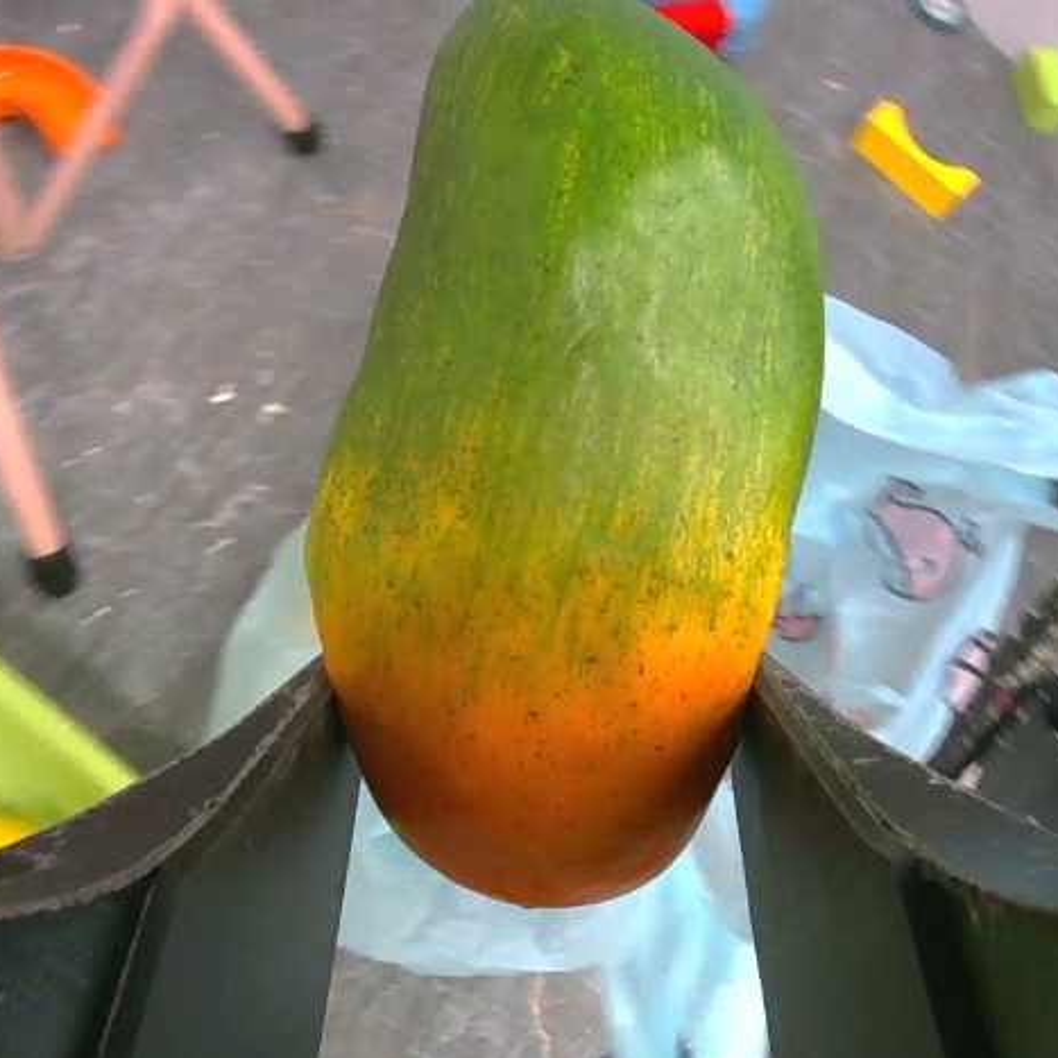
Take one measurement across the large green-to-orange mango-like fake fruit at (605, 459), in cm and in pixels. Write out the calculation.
Real size ≈ 5.7 cm
Endpoints: (351, 392), (793, 510)
Size in the image = √((793 − 351)² + (510 − 392)²) = 457 px
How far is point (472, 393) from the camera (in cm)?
11.1
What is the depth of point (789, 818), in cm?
10.6
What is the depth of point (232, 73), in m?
0.54
